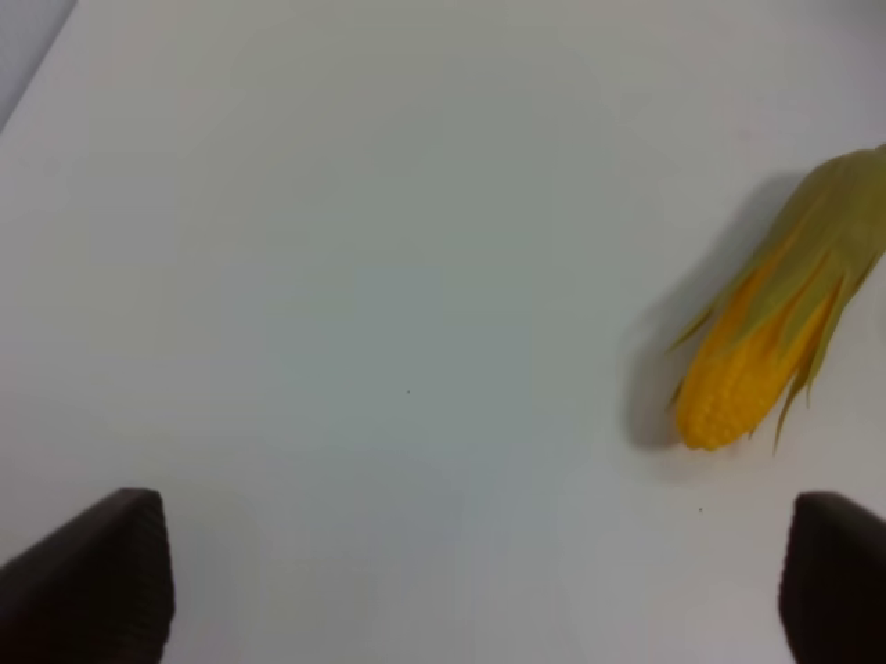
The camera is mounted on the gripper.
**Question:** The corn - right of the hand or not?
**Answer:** Yes.

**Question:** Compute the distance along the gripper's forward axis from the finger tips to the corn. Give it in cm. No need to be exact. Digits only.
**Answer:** 22

